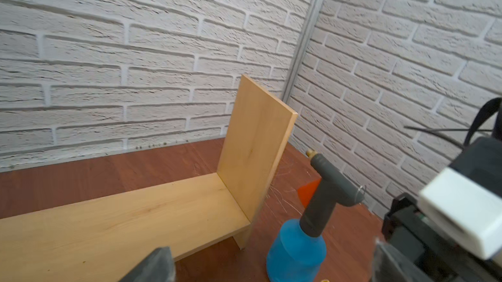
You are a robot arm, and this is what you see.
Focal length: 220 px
The distance between the camera and the blue pressure sprayer at (296, 256) comes out to 36.3 cm.
In the wrist view, the vertical jog that puts the tool tip in line with the blue pressure sprayer at (296, 256) is 25.2 cm down.
Relative to the end effector, the blue pressure sprayer at (296, 256) falls on the right.
